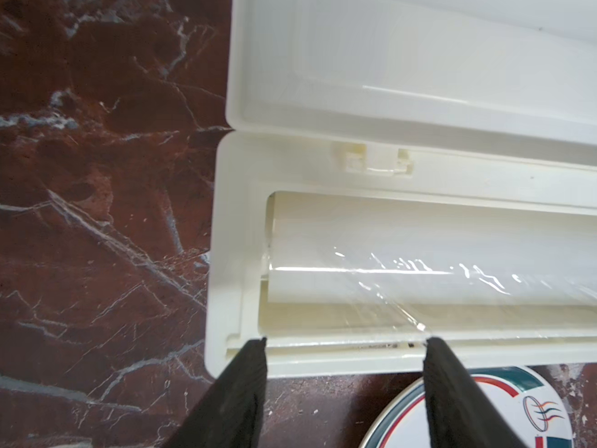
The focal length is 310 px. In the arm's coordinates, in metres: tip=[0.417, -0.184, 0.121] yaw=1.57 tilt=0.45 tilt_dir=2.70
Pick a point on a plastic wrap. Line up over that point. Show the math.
Plastic wrap: at (380, 269)
Where the gripper would land: (325, 301)
Error right in the image ≈ 0.024 m
Error up in the image ≈ 0.012 m
Image right, in the arm's axes = (cos(yaw), sin(yaw)) = (cos(1.57), sin(1.57)) = (0.001, 1.000)
Image up, in the arm's axes = (-sin(yaw), cos(yaw)) = (-1.000, 0.001)
Move = error right · image right + error up · image up = 0.024 · (0.001, 1.000) + 0.012 · (-1.000, 0.001) = (-0.012, 0.024) m
Target = tip + move = (0.417, -0.184) + (-0.012, 0.024) = (0.405, -0.160) m
Distance to move = √((-0.012)² + 0.024²) = 0.027 m
Lined up before moving (within 0.02 m)? 0.027 ≥ 0.02, so no
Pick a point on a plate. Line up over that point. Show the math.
Plate: at (519, 392)
Where the gripper would land: (325, 301)
Error right in the image ≈ 0.158 m
Error up in the image ≈ -0.107 m
Image right, in the arm's axes = (cos(yaw), sin(yaw)) = (cos(1.57), sin(1.57)) = (0.001, 1.000)
Image up, in the arm's axes = (-sin(yaw), cos(yaw)) = (-1.000, 0.001)
Move = error right · image right + error up · image up = 0.158 · (0.001, 1.000) + (-0.107) · (-1.000, 0.001) = (0.107, 0.158) m
Target = tip + move = (0.417, -0.184) + (0.107, 0.158) = (0.524, -0.026) m
Distance to move = √(0.107² + 0.158²) = 0.191 m
Lined up before moving (within 0.02 m)? 0.191 ≥ 0.02, so no
